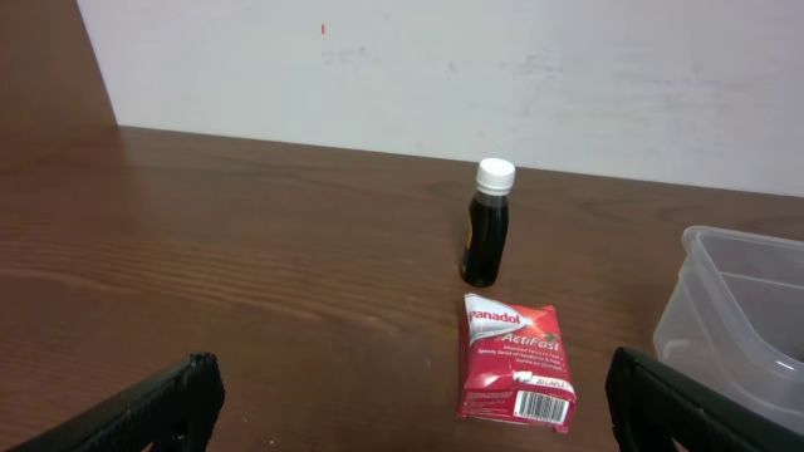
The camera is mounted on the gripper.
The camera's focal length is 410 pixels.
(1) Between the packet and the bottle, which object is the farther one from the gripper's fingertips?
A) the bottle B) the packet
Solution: A
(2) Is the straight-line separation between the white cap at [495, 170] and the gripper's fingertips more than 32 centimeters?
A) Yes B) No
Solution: B
